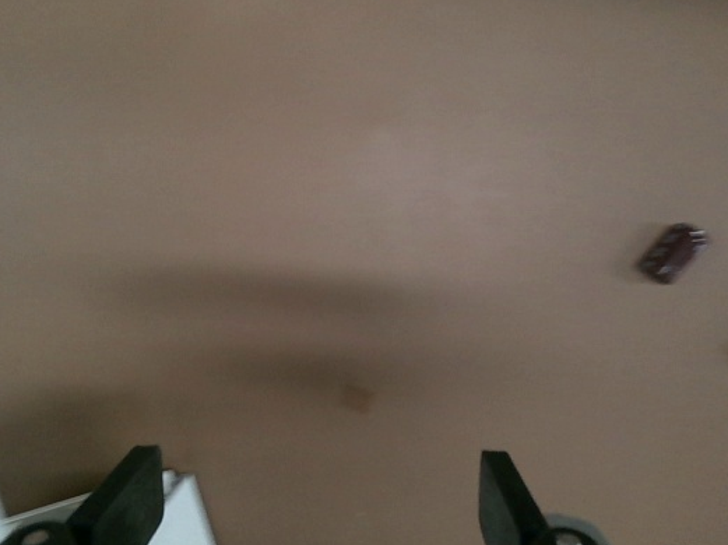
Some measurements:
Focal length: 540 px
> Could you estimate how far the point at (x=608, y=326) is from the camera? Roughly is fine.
Approximately 507 millimeters
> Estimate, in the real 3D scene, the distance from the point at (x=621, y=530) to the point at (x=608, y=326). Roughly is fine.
Approximately 202 millimeters
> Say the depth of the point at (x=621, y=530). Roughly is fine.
Approximately 525 millimeters
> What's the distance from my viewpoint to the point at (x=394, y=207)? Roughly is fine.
Approximately 502 millimeters
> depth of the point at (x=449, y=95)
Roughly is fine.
Approximately 492 millimeters
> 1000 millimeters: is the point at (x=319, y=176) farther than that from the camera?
No
